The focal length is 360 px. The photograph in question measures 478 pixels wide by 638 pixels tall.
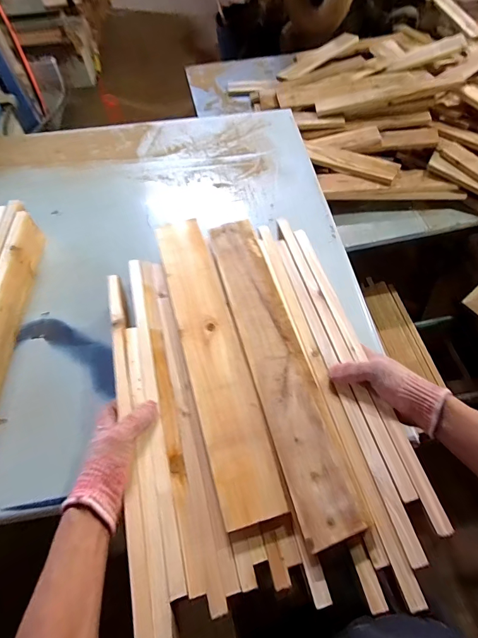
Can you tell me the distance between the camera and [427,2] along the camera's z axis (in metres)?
1.604

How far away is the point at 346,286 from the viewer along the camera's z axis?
697 millimetres

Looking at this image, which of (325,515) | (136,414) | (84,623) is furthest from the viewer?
(136,414)

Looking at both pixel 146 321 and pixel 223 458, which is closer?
pixel 223 458

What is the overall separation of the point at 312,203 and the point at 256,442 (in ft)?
1.803

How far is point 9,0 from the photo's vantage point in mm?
1800

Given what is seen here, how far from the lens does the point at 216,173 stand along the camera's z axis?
85.6 centimetres

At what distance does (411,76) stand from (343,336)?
1388mm

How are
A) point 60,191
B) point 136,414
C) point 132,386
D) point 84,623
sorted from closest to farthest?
1. point 84,623
2. point 136,414
3. point 132,386
4. point 60,191

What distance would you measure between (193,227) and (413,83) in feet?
4.054

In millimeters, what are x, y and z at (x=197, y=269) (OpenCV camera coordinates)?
(-67, -82, 587)

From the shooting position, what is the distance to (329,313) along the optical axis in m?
0.545

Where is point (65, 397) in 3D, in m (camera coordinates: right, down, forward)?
(-0.279, 0.126, 0.600)

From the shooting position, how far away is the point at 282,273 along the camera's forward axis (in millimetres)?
601

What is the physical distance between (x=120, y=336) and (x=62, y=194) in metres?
0.498

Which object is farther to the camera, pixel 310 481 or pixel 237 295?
pixel 237 295

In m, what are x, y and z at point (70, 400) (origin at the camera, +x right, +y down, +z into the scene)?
(-0.270, 0.131, 0.597)

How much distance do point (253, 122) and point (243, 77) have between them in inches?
32.00

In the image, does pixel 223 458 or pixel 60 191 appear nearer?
pixel 223 458

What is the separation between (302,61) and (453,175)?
981 millimetres

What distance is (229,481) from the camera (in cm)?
43.6

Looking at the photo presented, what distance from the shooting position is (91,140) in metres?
0.952

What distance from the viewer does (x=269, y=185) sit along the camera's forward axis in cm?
83.1
